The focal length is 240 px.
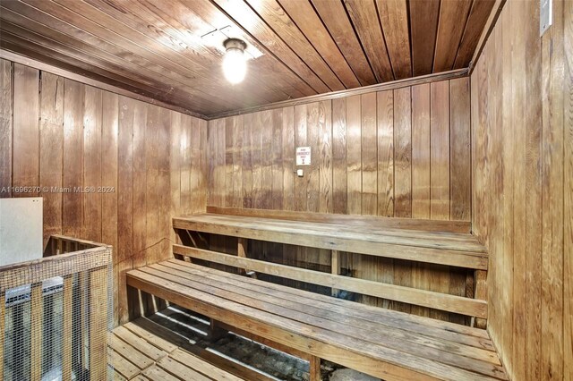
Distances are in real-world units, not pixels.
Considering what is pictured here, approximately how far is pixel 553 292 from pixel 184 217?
9.69 ft

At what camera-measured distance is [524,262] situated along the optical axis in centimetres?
93

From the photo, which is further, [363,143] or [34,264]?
[363,143]

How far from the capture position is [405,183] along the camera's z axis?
2.18 m

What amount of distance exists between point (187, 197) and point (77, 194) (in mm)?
1124

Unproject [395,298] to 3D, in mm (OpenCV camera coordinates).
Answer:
(752, 746, 1687)

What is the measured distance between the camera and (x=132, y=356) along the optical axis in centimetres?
198

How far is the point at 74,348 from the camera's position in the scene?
4.98ft

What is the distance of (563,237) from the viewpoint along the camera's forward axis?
27.5 inches

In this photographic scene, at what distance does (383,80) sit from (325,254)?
1740mm

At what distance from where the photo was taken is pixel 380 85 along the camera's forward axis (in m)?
2.25

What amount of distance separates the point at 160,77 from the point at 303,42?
133cm

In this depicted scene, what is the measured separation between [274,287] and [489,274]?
1.45 metres

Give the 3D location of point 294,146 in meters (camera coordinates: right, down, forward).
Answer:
(0.09, -0.50, 2.73)

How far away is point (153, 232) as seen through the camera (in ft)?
8.86

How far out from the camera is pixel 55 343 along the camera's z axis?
1.41m

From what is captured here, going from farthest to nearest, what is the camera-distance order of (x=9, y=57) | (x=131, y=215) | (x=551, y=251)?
(x=131, y=215)
(x=9, y=57)
(x=551, y=251)

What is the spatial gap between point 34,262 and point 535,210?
226 cm

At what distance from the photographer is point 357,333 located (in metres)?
1.40

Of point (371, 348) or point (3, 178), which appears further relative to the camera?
point (3, 178)

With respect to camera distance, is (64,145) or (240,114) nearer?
(64,145)

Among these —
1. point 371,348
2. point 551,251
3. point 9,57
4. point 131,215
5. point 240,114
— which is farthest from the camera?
point 240,114

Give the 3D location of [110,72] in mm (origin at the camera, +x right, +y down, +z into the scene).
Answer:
(-1487, -995, 2062)
